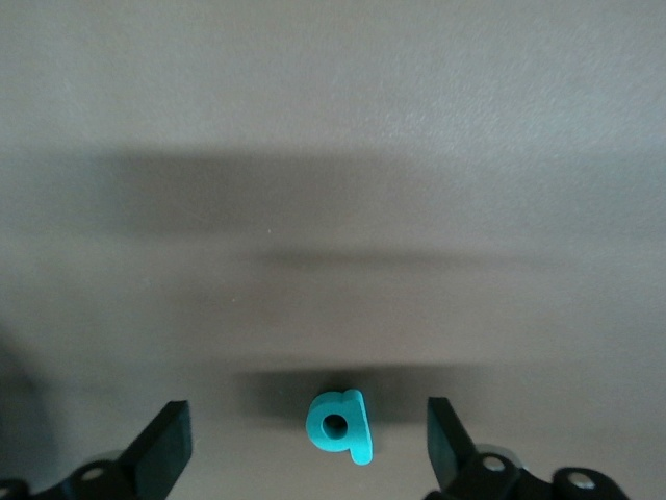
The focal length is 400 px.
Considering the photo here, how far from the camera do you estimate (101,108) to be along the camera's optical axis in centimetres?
14.3

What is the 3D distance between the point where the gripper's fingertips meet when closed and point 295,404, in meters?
0.009

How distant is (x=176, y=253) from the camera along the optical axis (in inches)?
6.12

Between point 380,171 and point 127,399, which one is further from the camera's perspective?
point 127,399

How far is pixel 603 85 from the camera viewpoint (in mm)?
134

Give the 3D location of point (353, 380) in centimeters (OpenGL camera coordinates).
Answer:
(0.7, -5.2, -16.5)

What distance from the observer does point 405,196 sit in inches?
5.74

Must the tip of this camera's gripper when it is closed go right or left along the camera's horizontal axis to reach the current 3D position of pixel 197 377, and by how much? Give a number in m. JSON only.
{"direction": "left", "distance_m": 0.048}

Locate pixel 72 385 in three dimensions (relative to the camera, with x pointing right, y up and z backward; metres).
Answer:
(-0.114, -0.057, -0.172)

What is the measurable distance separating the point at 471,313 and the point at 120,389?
15.0 centimetres

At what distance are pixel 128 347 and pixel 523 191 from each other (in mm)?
167

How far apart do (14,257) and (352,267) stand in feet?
0.441

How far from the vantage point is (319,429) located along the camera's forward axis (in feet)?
0.535

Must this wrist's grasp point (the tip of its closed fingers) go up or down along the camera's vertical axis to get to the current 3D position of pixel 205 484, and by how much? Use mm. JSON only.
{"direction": "down", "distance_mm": 42}

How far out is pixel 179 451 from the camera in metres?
0.139

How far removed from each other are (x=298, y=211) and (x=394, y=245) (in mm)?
38

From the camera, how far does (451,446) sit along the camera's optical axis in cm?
11.6

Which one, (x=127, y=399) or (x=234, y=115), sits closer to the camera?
(x=234, y=115)

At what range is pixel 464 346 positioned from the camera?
0.159 metres

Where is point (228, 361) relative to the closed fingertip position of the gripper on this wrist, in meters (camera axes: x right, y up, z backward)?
(-0.034, 0.018, -0.001)

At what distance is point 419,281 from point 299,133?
70mm

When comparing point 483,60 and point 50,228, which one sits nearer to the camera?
point 483,60

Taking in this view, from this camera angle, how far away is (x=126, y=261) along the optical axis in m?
0.157

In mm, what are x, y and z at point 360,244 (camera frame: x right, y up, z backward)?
(9, 4, -151)

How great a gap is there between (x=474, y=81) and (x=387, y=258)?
68 millimetres
